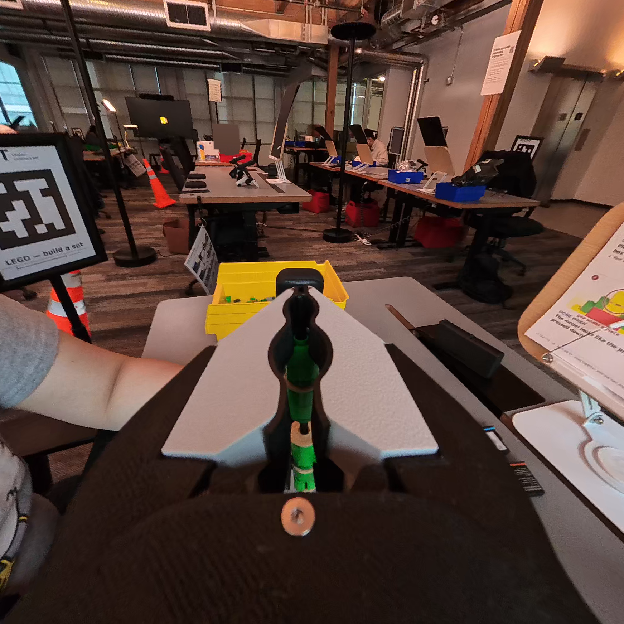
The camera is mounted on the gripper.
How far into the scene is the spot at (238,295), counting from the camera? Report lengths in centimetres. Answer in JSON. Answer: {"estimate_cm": 76.8}
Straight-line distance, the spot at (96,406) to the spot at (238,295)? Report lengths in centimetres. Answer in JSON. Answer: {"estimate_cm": 45.4}
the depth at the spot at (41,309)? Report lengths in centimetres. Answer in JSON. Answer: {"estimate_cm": 200.1}
